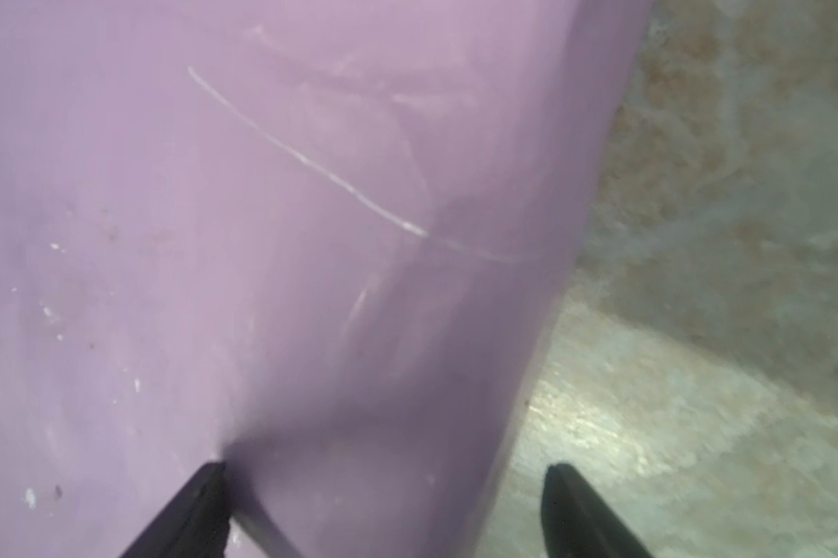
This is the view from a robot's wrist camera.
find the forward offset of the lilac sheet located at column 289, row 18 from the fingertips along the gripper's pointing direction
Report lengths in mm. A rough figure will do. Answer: 7mm
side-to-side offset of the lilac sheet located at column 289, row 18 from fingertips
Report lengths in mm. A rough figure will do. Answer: 12mm left
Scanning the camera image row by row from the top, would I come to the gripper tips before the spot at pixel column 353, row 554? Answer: Yes
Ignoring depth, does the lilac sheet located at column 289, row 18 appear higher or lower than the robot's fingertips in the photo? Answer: Higher
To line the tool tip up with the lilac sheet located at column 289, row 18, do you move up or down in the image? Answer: Up
